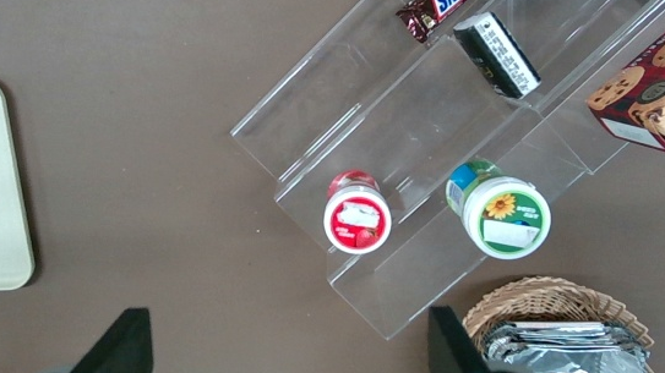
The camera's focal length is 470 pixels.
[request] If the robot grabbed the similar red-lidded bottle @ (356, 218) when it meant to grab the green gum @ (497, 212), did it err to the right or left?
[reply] left
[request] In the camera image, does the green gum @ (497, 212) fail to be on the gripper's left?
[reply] yes
